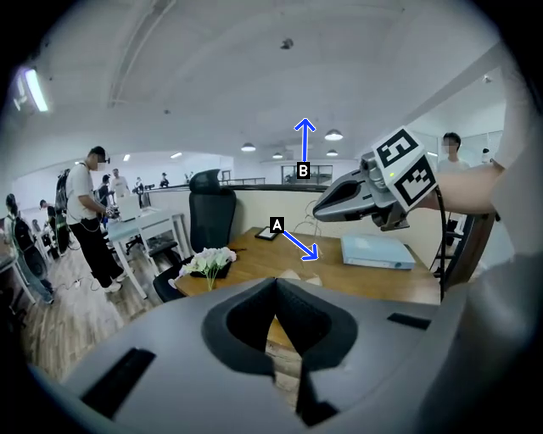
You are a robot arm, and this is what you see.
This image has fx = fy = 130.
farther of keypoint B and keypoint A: keypoint B
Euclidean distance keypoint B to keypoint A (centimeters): 527.0
